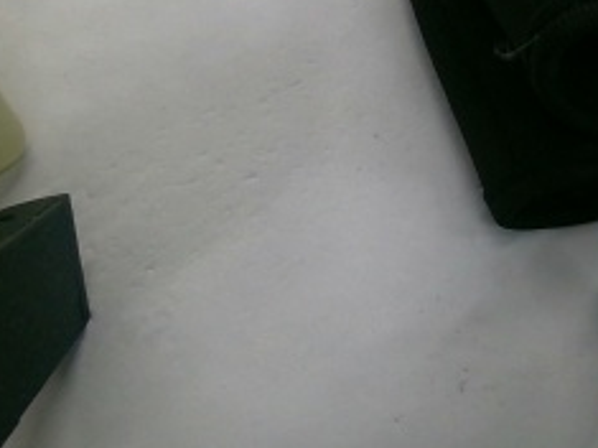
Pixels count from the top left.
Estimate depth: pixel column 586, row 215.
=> 0.099 m
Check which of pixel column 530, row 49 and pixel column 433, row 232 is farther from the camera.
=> pixel column 433, row 232
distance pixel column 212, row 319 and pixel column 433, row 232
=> 0.043 m
